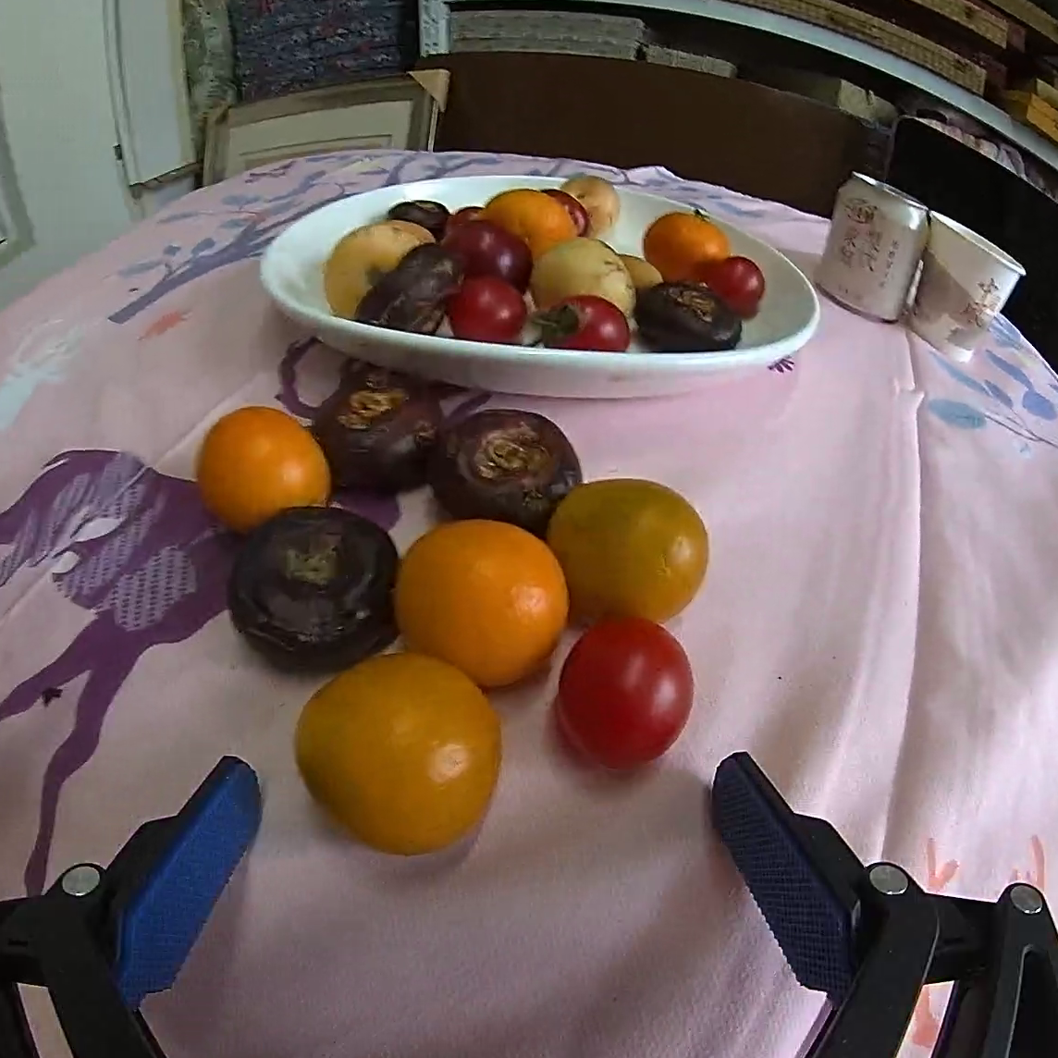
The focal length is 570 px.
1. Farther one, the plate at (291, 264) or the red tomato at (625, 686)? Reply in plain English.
Of the plate at (291, 264) and the red tomato at (625, 686), the camera is farther from the plate.
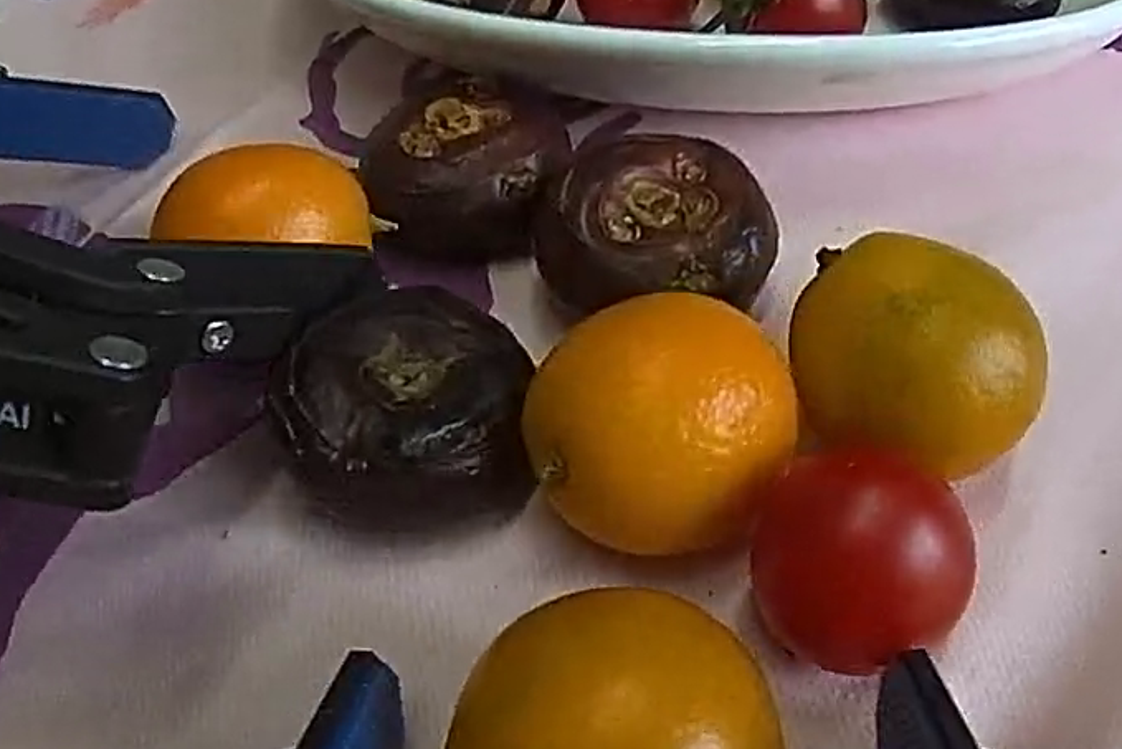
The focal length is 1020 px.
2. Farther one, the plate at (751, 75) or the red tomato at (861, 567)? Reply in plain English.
Of the plate at (751, 75) and the red tomato at (861, 567), the camera is farther from the plate.
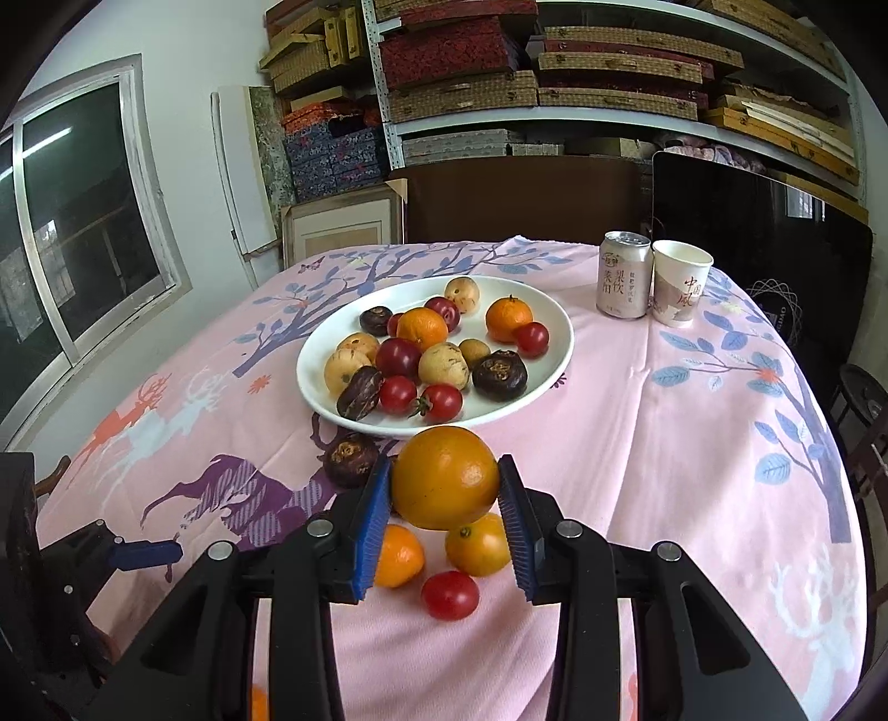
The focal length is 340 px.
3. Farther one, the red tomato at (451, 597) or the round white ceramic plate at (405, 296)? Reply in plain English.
Of the red tomato at (451, 597) and the round white ceramic plate at (405, 296), the camera is farther from the round white ceramic plate.
